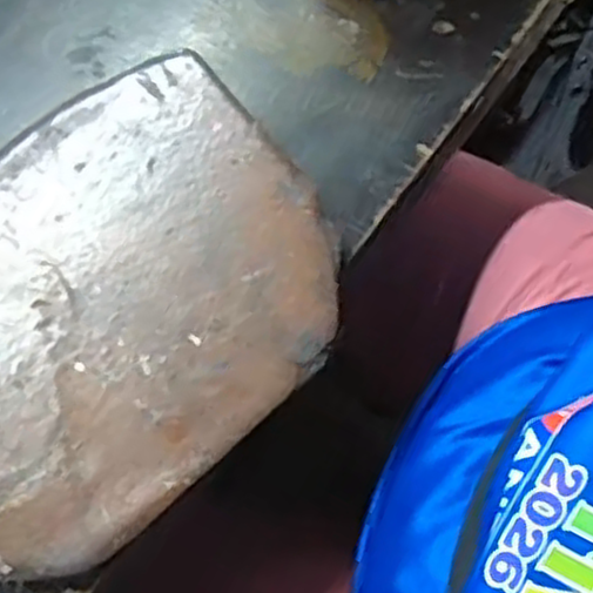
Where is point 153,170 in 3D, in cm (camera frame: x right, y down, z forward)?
(-6.5, -5.8, 40.4)

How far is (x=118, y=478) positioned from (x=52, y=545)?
0.036 m

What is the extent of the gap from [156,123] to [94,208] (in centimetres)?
4.9

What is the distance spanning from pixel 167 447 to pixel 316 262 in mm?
103

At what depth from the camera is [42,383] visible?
37.9 cm

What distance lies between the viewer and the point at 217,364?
0.380 m

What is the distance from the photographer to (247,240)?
1.294ft

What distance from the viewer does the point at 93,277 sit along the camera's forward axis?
15.40 inches

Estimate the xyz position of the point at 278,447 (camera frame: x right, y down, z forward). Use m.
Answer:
(-0.011, 0.099, 0.576)

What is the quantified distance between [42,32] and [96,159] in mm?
89

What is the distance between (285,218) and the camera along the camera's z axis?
1.296ft

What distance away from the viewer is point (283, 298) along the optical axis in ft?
1.269

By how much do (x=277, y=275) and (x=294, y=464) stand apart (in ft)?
0.725

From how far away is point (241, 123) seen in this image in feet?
1.348

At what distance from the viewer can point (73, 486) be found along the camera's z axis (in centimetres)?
36.7

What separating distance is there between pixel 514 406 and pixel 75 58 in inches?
10.81

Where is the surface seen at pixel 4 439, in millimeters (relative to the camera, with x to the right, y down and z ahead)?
(-122, 60, 372)

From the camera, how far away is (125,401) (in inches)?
14.83
